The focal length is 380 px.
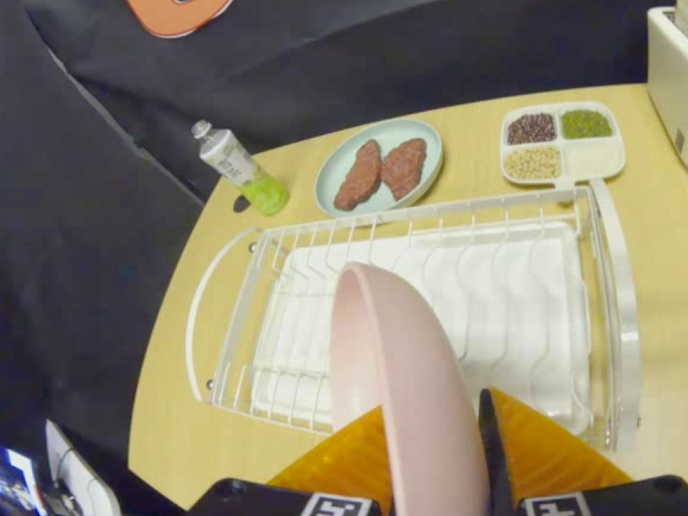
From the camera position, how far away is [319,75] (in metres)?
0.656

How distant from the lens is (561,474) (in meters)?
0.072

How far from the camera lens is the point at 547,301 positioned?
33.5cm

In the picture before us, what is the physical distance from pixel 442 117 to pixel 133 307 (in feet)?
3.141

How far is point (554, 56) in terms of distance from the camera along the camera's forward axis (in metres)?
0.490

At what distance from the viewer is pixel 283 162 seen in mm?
805

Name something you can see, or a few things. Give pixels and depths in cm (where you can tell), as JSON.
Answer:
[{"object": "white dish rack", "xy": [622, 306], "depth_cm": 20.0}, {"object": "pink plate", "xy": [405, 378]}]

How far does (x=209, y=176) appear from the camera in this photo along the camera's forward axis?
0.969 metres

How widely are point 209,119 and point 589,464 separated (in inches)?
36.40

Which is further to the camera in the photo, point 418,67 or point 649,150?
point 418,67

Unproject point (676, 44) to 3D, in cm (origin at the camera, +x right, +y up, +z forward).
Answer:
(33.2, 27.2, 22.6)

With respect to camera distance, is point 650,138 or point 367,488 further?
point 650,138

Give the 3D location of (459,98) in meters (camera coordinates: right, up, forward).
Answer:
(0.198, 0.343, 0.632)

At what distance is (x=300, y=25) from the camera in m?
0.557

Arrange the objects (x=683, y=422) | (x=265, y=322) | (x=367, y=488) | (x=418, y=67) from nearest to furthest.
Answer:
1. (x=367, y=488)
2. (x=683, y=422)
3. (x=265, y=322)
4. (x=418, y=67)

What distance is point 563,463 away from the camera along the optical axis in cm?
7.7

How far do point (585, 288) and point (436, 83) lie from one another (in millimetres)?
506

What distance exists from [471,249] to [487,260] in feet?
0.088
